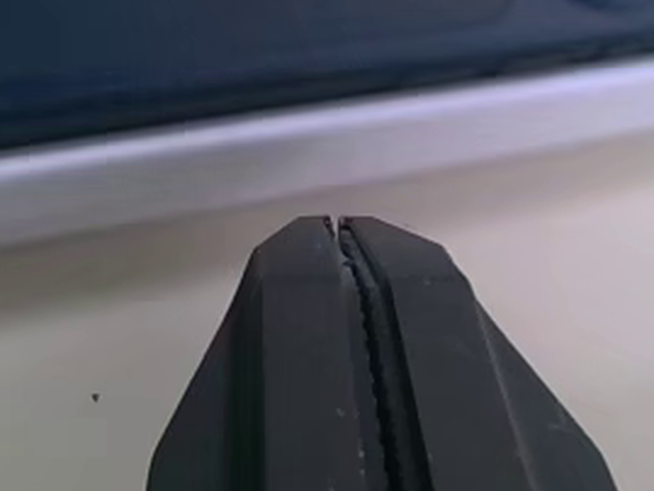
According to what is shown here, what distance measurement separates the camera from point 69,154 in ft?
0.329

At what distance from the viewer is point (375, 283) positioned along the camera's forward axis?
0.079 metres

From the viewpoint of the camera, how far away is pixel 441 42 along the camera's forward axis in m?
0.122

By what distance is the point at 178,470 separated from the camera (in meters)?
0.068

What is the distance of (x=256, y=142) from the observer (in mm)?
108

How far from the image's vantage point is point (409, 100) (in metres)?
0.120

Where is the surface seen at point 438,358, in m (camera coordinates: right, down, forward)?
(0.008, 0.008, 0.071)

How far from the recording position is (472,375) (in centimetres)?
7.0

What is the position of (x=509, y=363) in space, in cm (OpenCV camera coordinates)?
(1.4, 0.9, 7.5)

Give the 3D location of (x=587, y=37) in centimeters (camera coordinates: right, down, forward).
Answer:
(3.6, -2.9, 13.5)

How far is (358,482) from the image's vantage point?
6.2 cm

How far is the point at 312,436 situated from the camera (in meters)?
0.064
